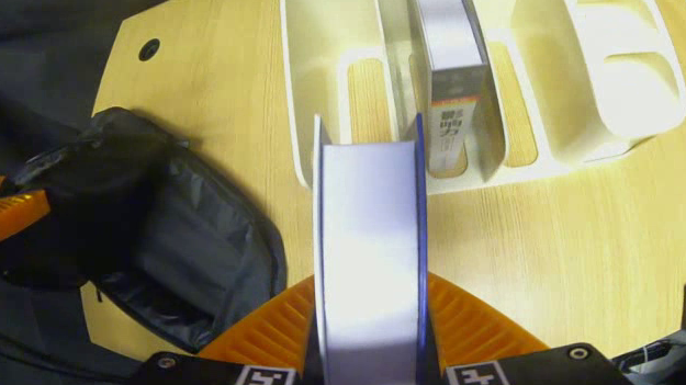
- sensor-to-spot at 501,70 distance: 371 mm.
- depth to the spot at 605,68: 206 mm.
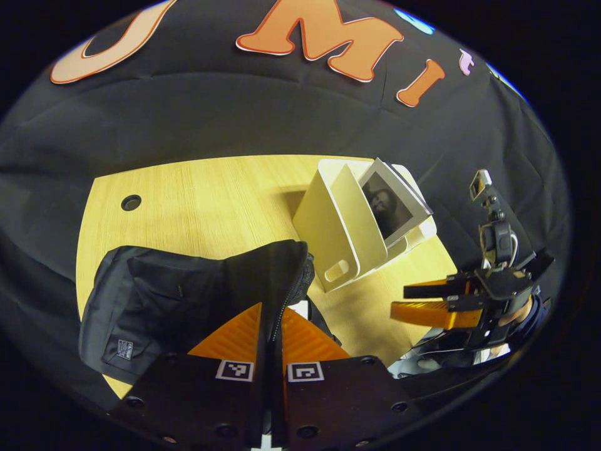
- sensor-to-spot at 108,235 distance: 285 mm.
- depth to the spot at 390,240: 375 mm.
